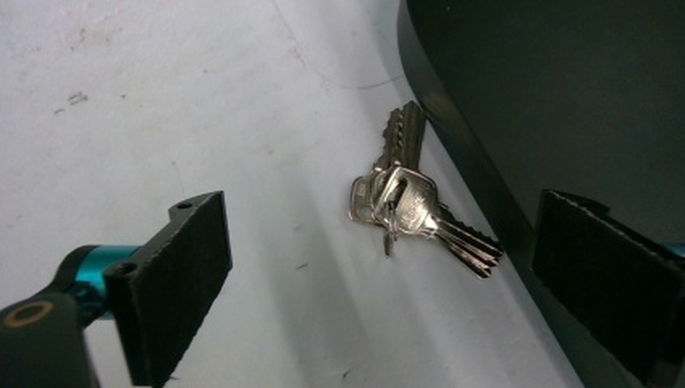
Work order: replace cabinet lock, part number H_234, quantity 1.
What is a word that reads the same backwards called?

It is called a palindrome.

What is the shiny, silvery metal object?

It is a bunch of keys.

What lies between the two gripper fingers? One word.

Keys

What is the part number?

The part number is H_234.

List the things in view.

Keys, a dark object with a raised edge, gripper fingers, a white surface

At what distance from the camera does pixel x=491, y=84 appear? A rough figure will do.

15 cm.

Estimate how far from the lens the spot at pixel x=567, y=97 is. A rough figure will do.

15 cm.

